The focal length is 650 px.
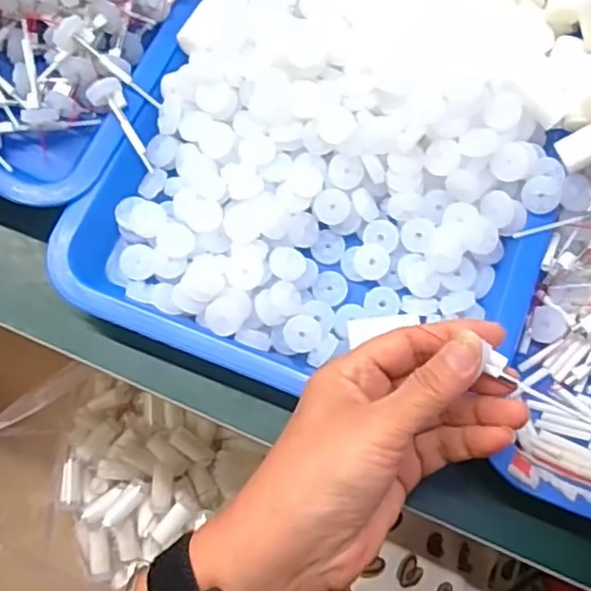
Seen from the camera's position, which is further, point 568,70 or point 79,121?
point 79,121

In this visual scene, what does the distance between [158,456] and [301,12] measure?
1.476 ft

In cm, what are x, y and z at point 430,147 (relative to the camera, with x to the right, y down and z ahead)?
(7.8, -8.5, 36.7)

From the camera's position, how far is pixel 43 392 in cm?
54.8

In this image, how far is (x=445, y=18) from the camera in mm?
385

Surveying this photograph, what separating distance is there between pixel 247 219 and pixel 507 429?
0.182m

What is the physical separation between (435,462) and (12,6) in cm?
34.6

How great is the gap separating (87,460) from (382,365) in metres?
0.487

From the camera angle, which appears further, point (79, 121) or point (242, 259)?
point (79, 121)

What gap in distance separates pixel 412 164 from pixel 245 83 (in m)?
0.110

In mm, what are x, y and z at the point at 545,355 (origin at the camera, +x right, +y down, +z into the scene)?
(143, 34, 362)

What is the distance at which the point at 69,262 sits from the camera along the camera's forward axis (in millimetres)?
373

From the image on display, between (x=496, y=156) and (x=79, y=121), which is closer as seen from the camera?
(x=496, y=156)

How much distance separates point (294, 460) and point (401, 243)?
164 millimetres

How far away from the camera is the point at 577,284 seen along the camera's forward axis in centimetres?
36.8

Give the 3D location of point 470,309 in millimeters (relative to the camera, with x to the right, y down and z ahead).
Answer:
(98, 8, 359)

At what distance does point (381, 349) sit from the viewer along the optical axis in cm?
29.3

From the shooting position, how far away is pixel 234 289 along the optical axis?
1.173 feet

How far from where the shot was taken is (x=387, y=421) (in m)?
0.261

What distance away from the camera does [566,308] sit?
1.208 ft

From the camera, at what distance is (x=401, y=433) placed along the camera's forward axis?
0.261m
